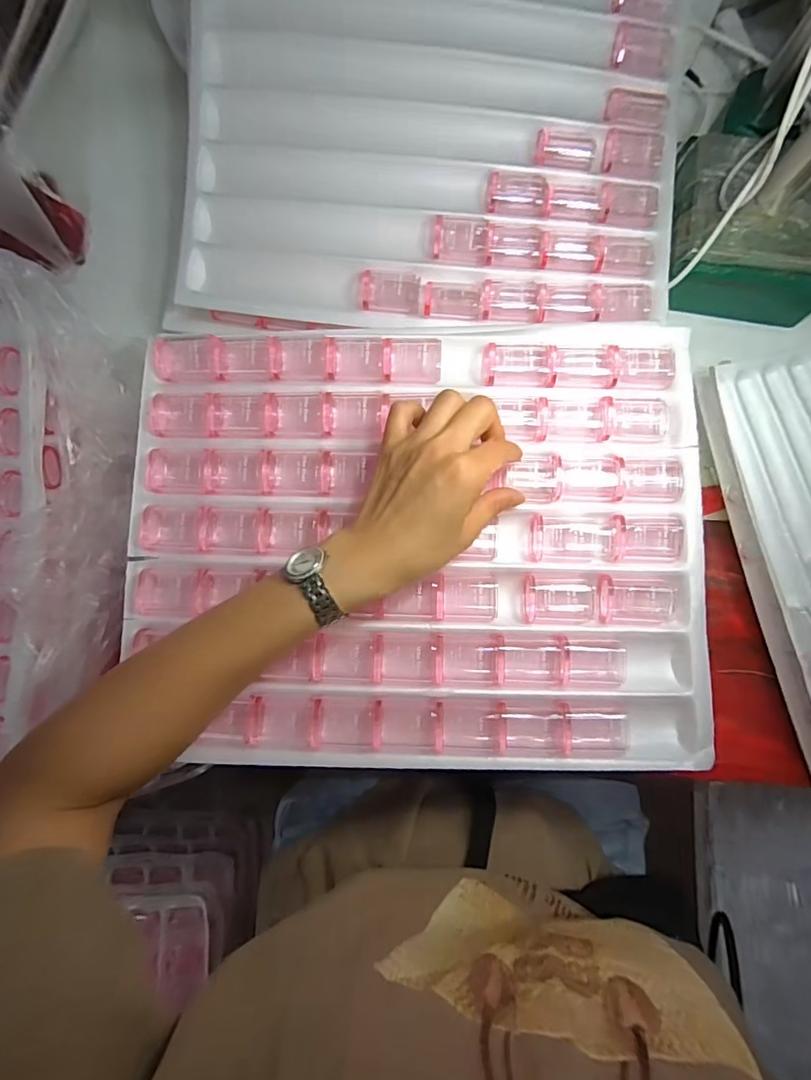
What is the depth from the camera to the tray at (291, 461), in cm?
33.3
